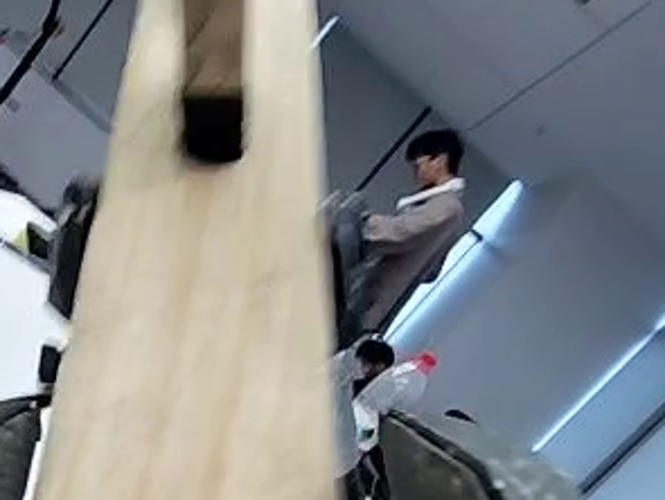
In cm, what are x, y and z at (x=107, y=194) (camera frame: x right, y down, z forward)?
(-3.7, -0.9, 11.2)

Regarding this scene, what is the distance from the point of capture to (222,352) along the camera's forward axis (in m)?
0.097

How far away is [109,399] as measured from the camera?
0.280 ft

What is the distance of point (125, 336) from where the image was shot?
0.313ft

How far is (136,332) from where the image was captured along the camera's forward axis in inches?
3.81

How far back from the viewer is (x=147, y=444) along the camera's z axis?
0.271 feet

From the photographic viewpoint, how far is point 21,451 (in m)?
0.086

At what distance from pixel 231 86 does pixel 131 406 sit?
0.059 m

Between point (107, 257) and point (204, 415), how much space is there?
3.4 cm

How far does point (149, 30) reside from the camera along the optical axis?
14.9cm

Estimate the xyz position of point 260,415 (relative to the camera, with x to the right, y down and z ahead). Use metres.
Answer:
(-0.010, 0.022, 0.090)

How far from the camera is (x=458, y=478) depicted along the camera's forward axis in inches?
3.02

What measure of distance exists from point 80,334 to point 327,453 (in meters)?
0.040

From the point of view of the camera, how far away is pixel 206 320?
10.1 cm

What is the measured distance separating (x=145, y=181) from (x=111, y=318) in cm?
2.7

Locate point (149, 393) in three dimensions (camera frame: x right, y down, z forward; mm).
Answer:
(-24, 19, 88)
